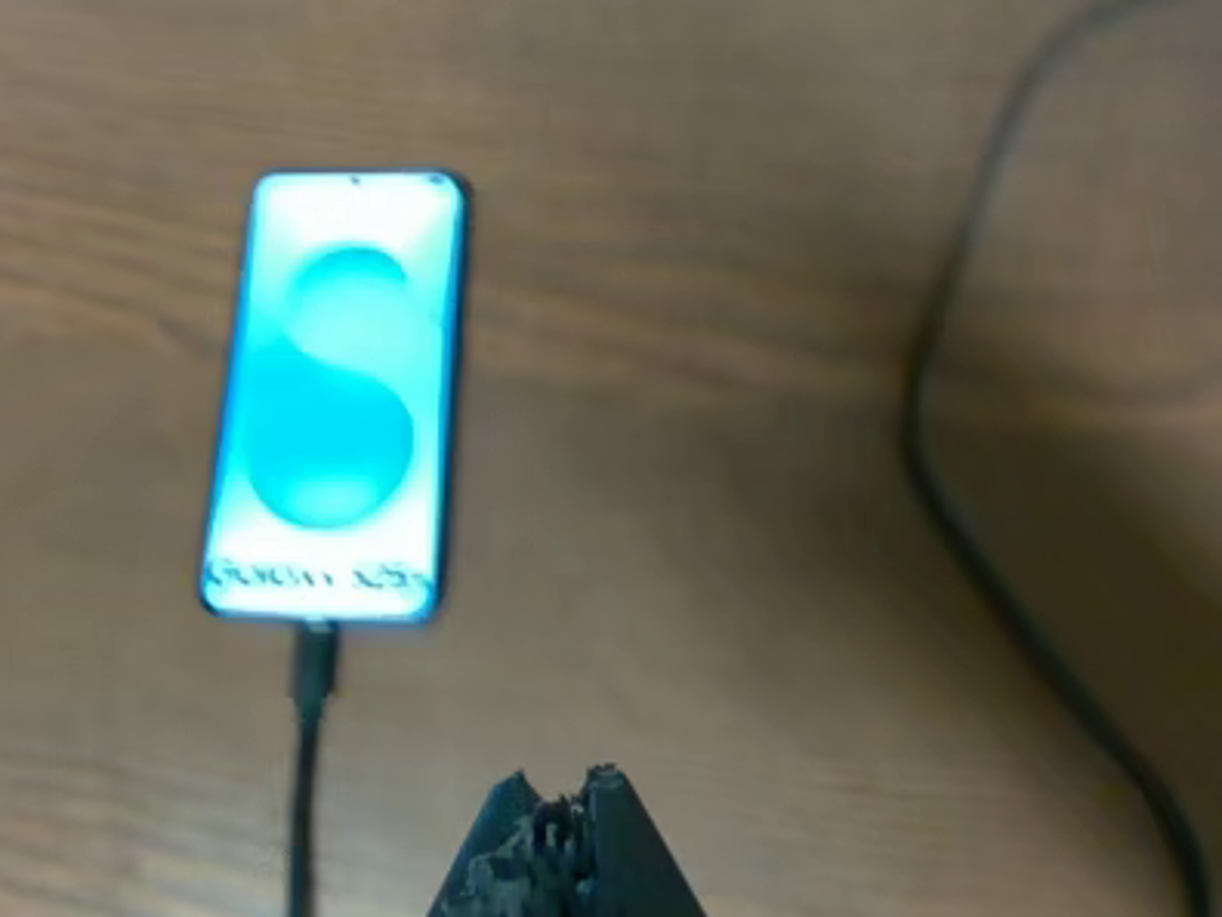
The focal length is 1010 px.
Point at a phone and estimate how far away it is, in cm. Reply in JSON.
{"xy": [325, 514], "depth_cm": 31.2}
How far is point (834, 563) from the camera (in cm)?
31.3
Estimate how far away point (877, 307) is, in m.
0.337
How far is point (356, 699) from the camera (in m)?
0.305
